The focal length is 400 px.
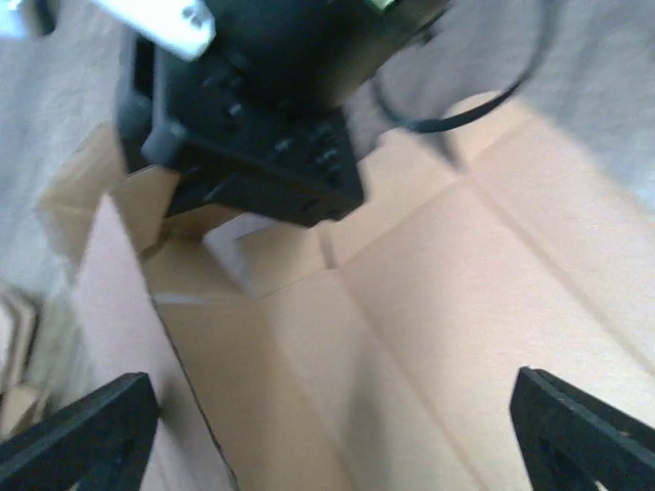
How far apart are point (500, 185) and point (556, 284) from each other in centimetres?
6.0

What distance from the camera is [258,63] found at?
98mm

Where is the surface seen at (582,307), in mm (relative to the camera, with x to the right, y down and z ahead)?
(128, 30, 203)

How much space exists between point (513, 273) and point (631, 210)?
0.065 m

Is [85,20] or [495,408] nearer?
[495,408]

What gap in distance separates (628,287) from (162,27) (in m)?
0.227

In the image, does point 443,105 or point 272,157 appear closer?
point 272,157

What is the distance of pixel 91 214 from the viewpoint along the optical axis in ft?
0.535

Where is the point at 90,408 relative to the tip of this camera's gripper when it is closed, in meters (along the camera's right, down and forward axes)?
(-0.045, -0.005, -0.021)

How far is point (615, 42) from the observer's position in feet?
0.683

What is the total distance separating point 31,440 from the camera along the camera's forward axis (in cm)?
6.3

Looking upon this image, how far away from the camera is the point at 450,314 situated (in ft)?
0.721

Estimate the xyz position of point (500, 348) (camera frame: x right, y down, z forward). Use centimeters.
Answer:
(9.0, 5.3, 21.1)

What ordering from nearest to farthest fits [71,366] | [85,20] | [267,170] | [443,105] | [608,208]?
[267,170]
[608,208]
[443,105]
[71,366]
[85,20]

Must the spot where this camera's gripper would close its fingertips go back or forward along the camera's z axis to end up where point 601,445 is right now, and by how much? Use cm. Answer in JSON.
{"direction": "back", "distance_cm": 3.0}

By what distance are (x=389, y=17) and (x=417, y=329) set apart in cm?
16.9

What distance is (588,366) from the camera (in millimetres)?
200

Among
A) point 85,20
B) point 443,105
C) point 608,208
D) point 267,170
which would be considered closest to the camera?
point 267,170

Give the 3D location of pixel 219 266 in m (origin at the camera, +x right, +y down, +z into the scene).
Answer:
(-0.067, 0.010, 0.241)

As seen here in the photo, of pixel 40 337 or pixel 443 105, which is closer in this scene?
pixel 443 105

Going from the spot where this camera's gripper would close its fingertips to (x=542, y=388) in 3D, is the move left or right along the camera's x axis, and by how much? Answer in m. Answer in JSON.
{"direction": "right", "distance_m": 0.043}

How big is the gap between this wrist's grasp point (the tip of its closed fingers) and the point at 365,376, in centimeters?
14.1

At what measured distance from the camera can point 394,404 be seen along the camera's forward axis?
22.4cm

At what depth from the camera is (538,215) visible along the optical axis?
21.2cm

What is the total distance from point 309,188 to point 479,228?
139mm

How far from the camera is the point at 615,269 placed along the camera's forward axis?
0.656 feet

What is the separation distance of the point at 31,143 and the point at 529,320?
37.8cm
